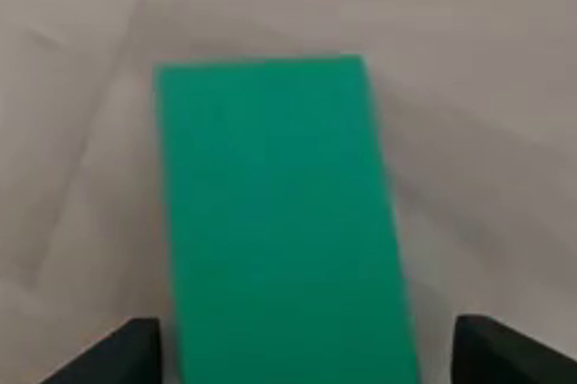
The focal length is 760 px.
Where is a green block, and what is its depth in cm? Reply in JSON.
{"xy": [294, 293], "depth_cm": 9.2}
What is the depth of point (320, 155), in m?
0.10
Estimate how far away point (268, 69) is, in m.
0.10
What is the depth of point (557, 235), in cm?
10.9
